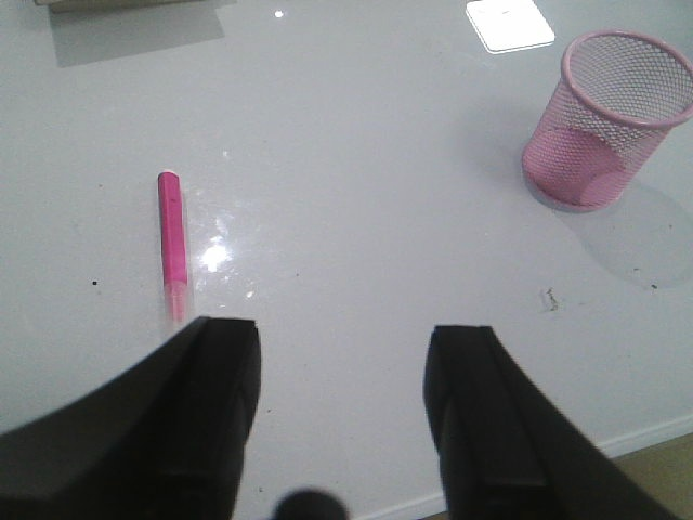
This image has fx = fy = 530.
**Question:** Need depth of point (238, 498) from the camera. Round it.
**Answer:** It's about 30 cm away.

**Question:** Need depth of point (487, 408) from the camera. Round it.
**Answer:** It's about 9 cm away.

**Question:** Need depth of point (376, 119) from the camera. Round it.
**Answer:** It's about 45 cm away.

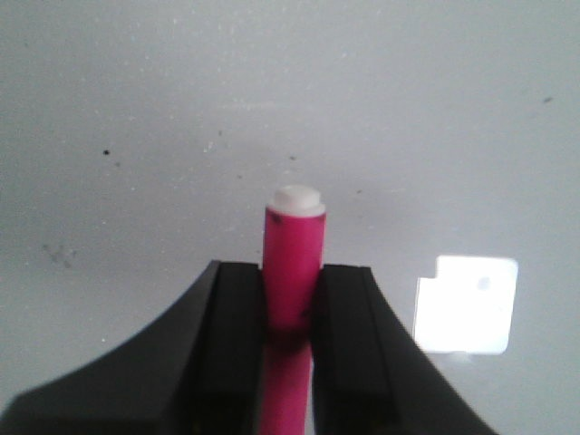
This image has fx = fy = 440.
**Question:** Need depth of point (94, 275) from the camera. Round it.
**Answer:** It's about 15 cm away.

**Question:** Need depth of point (395, 388) from the camera. Round it.
**Answer:** It's about 7 cm away.

**Question:** Need depth of point (66, 102) from the camera. Round it.
**Answer:** It's about 14 cm away.

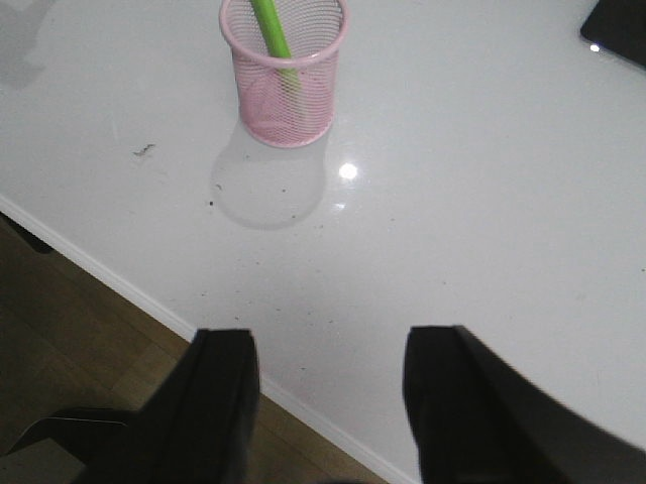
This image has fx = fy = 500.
**Question:** Need depth of point (446, 116) from the camera. Round it.
**Answer:** It's about 44 cm away.

**Question:** Need depth of point (245, 133) from the camera. Round it.
**Answer:** It's about 42 cm away.

**Question:** Need depth of point (591, 114) from the camera. Round it.
**Answer:** It's about 45 cm away.

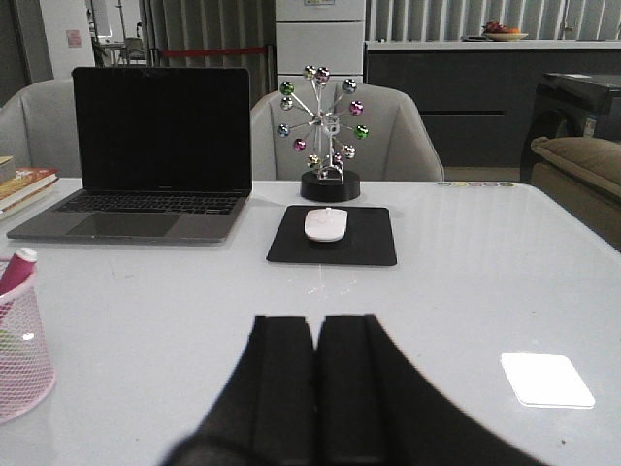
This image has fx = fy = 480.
**Question:** Need depth of point (90, 371) from the camera. Round it.
**Answer:** It's about 40 cm away.

**Question:** Need depth of point (381, 450) from the camera. Round it.
**Answer:** It's about 8 cm away.

**Question:** Need depth of point (377, 316) from the camera. Round it.
**Answer:** It's about 47 cm away.

